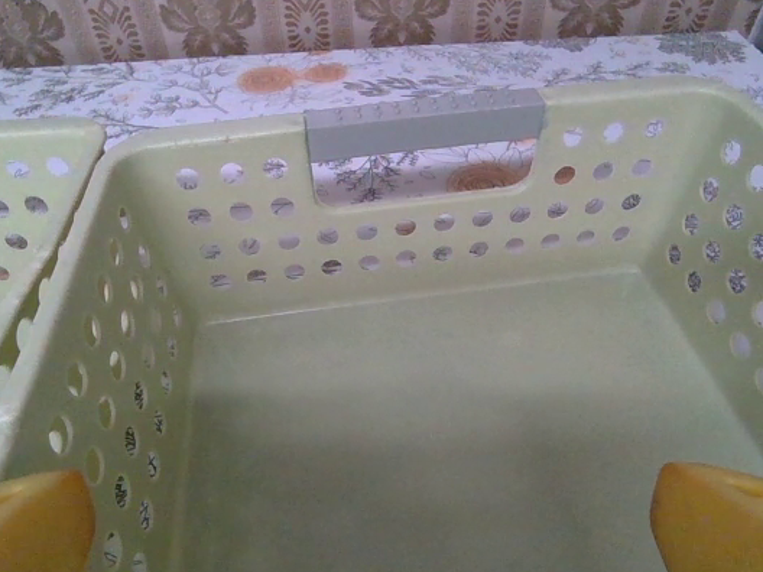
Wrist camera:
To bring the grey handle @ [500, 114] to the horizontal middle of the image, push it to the left.
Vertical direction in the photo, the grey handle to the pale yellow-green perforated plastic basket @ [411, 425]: down.
